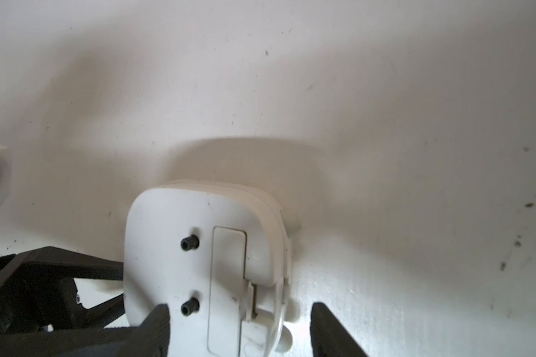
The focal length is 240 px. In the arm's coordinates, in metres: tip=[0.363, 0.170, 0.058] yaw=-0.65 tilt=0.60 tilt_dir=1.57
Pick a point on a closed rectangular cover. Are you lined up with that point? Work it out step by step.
Closed rectangular cover: at (226, 288)
Going straight down, the gripper lands at: (242, 312)
Gap right in the picture: about -0.008 m
Gap up in the picture: about 0.009 m
Picture right, in the arm's axes = (cos(yaw), sin(yaw)) = (cos(-0.65), sin(-0.65)) = (0.796, -0.605)
Picture up, in the arm's axes = (-sin(yaw), cos(yaw)) = (0.605, 0.796)
Move = gap right * picture right + gap up * picture up = -0.008 * (0.796, -0.605) + 0.009 * (0.605, 0.796) = (-0.001, 0.012) m
New position = tip + move = (0.363, 0.170) + (-0.001, 0.012) = (0.362, 0.182) m
Length of the move = sqrt((-0.001)^2 + 0.012^2) = 0.012 m
Lined up (within 0.02 m)? 0.012 < 0.02, so yes
